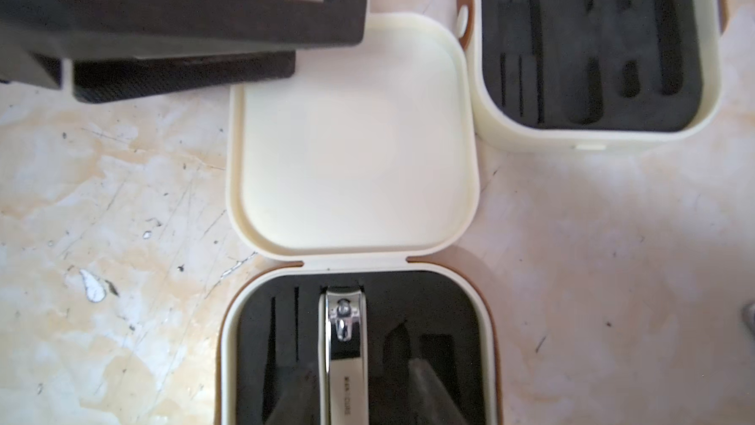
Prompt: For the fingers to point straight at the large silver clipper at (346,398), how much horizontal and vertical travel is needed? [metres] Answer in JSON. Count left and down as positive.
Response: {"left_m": 0.006, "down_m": 0.020}

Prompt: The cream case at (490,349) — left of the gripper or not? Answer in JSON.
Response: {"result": false}

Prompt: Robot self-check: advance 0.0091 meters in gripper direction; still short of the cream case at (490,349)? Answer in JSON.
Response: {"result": true}

